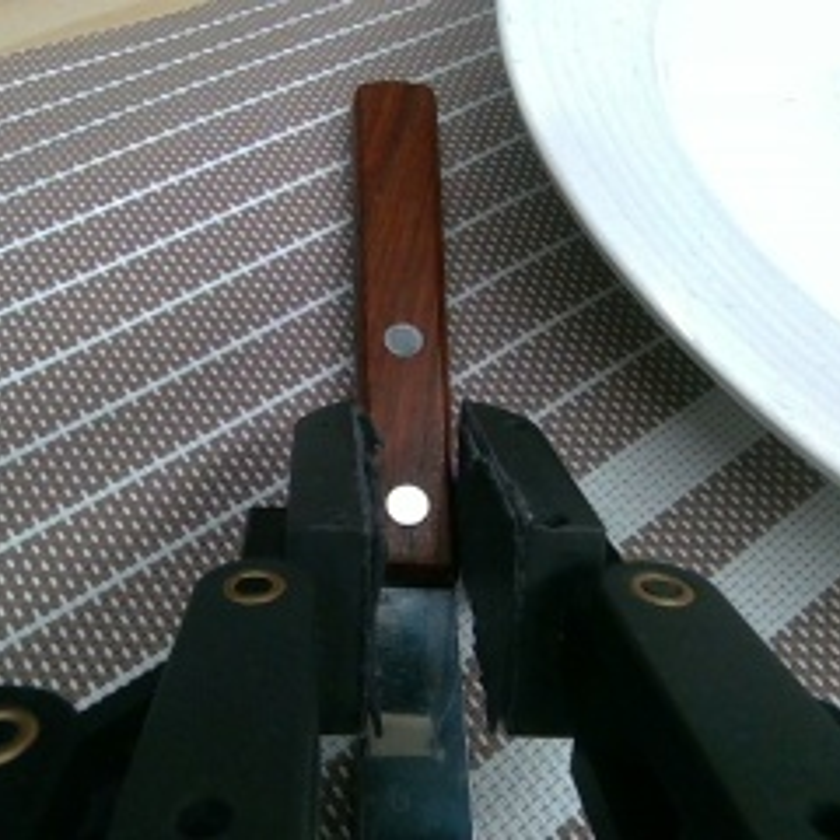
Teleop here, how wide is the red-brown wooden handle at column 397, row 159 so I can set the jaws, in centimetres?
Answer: 1.2
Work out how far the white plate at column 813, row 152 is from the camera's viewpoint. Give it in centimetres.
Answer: 15.1
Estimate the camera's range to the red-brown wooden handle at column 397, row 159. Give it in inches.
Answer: 5.0
